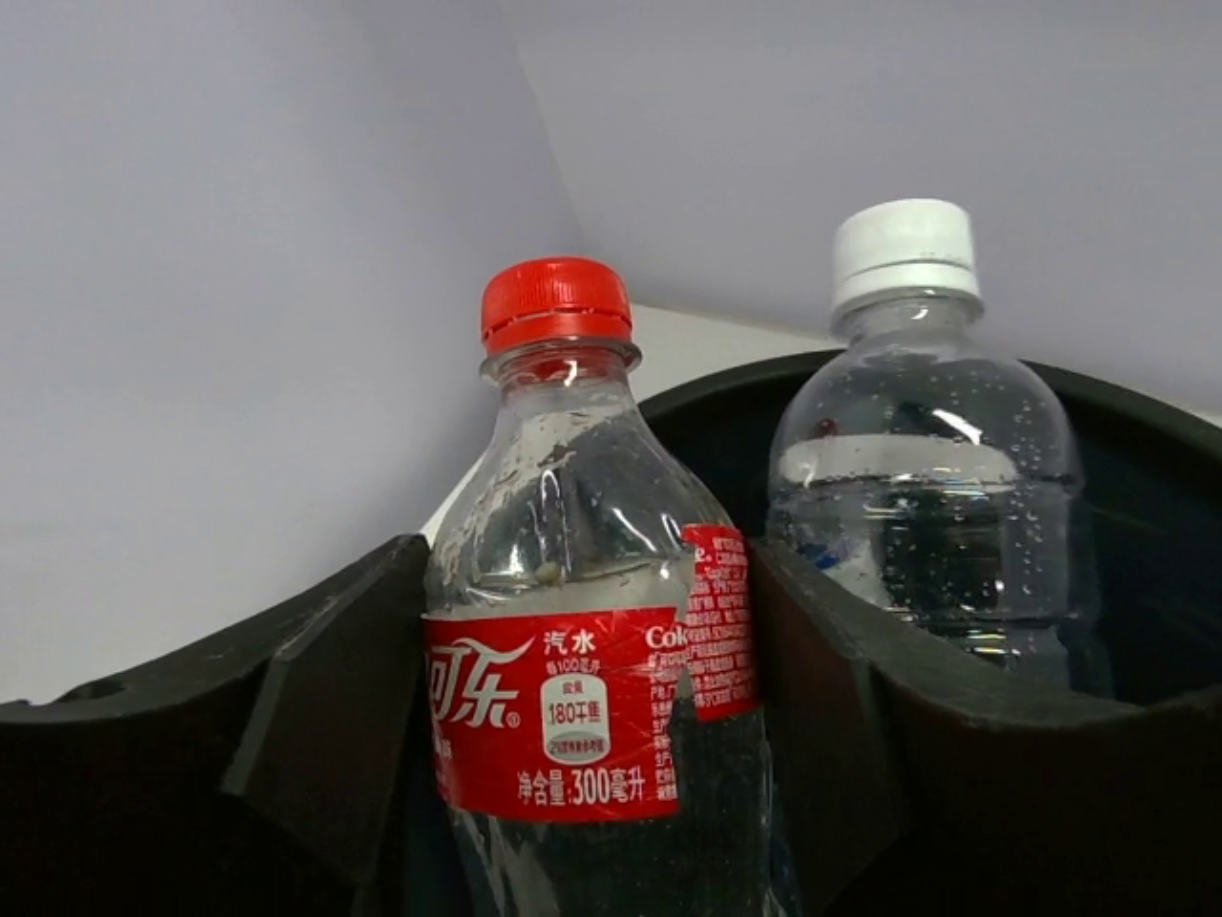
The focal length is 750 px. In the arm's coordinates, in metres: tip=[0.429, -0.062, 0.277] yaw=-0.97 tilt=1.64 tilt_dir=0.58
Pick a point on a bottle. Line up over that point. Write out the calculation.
Bottle: pixel (600, 753)
Where the gripper would land: (587, 550)
Offset right in the picture ~ 0.007 m
Offset up in the picture ~ -0.047 m
Picture right, in the arm's axes = (cos(yaw), sin(yaw)) = (cos(-0.97), sin(-0.97)) = (0.565, -0.825)
Picture up, in the arm's axes = (-sin(yaw), cos(yaw)) = (0.825, 0.565)
Move = offset right * picture right + offset up * picture up = 0.007 * (0.565, -0.825) + (-0.047) * (0.825, 0.565) = (-0.035, -0.032) m
Goal = tip + move = (0.429, -0.062) + (-0.035, -0.032) = (0.394, -0.094) m
Distance to move = sqrt((-0.035)**2 + (-0.032)**2) = 0.047 m
Lined up before moving (within 0.02 m)? 0.047 >= 0.02, so no
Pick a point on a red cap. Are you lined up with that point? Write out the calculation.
Red cap: pixel (548, 297)
Where the gripper would land: (587, 550)
Offset right in the picture ~ 0.005 m (as if seen from straight overhead; perspective puts the point's pixel left of the landing spot)
Offset up in the picture ~ 0.025 m
Picture right, in the arm's axes = (cos(yaw), sin(yaw)) = (cos(-0.97), sin(-0.97)) = (0.565, -0.825)
Picture up, in the arm's axes = (-sin(yaw), cos(yaw)) = (0.825, 0.565)
Move = offset right * picture right + offset up * picture up = 0.005 * (0.565, -0.825) + 0.025 * (0.825, 0.565) = (0.023, 0.010) m
Goal = tip + move = (0.429, -0.062) + (0.023, 0.010) = (0.452, -0.052) m
Distance to move = sqrt(0.023**2 + 0.010**2) = 0.025 m
Lined up (within 0.02 m)? 0.025 >= 0.02, so no
